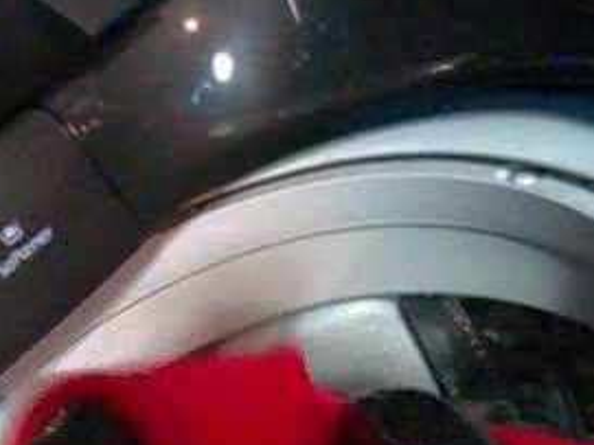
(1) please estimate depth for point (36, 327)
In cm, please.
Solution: 38.1 cm from the camera.
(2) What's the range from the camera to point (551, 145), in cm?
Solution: 37.4 cm or so.
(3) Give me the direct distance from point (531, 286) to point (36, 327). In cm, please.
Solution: Estimated: 23.1 cm.
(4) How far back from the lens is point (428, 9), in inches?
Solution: Point (428, 9) sits about 15.0 in away.
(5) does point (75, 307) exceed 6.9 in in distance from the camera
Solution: Yes
